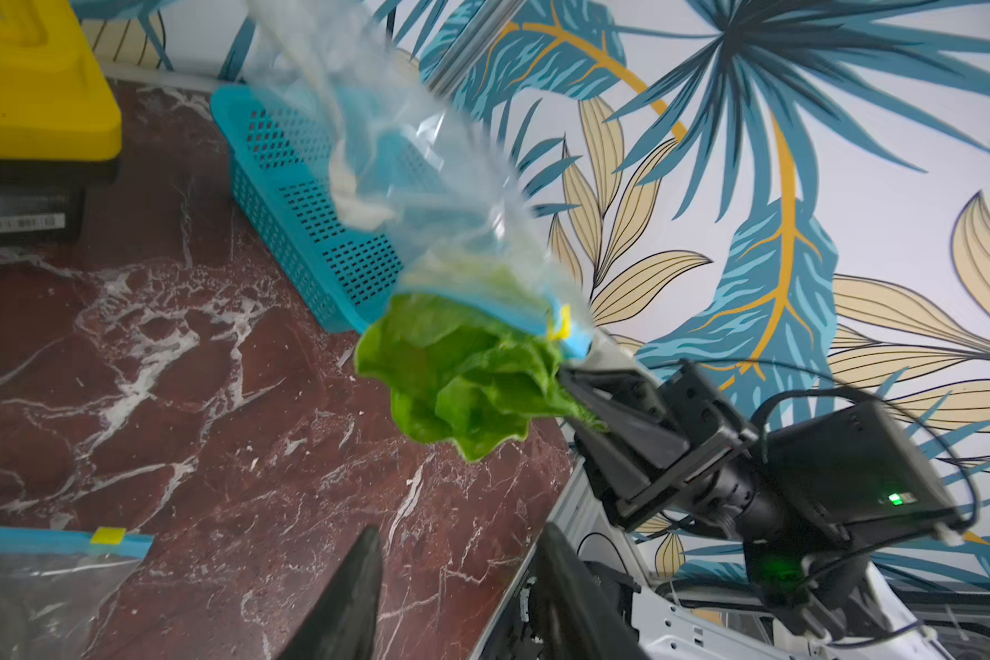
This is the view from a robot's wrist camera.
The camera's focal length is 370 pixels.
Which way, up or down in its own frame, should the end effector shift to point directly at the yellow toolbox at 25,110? Up
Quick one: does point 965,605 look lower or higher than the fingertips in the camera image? Lower
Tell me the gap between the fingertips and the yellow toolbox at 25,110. 29.6 cm
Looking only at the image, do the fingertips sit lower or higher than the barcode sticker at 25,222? Lower
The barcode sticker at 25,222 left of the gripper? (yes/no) Yes
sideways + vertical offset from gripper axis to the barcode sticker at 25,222 Left: 31.5 cm; up: 3.1 cm
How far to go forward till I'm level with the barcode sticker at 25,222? 21.0 cm
